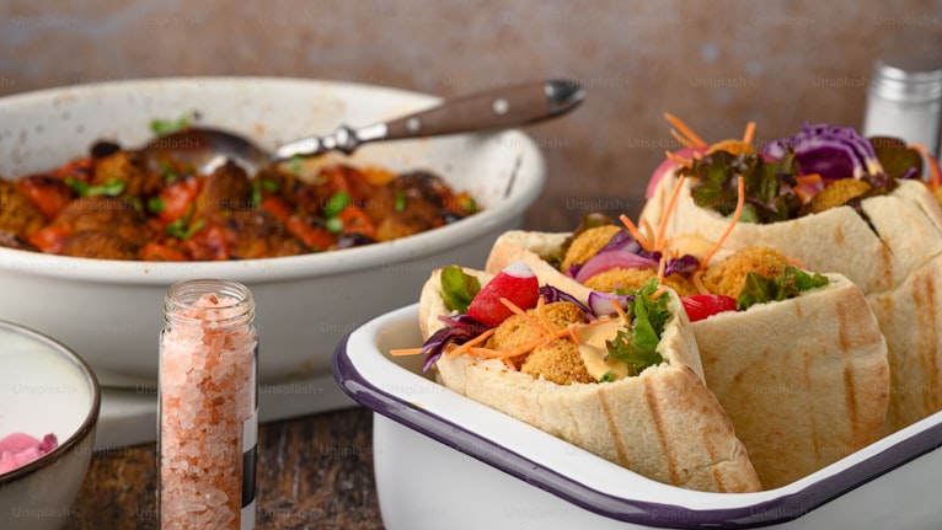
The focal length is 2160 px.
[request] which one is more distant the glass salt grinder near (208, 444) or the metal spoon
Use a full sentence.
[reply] As for the glass salt grinder near (208, 444) and the metal spoon, the farther away is the metal spoon.
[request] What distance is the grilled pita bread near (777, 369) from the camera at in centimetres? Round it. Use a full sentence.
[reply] Looking through the camera, the grilled pita bread near (777, 369) is about 72 cm away.
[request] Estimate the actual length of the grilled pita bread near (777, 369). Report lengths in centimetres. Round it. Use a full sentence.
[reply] Measured end to end, the grilled pita bread near (777, 369) is approximately 14 cm.
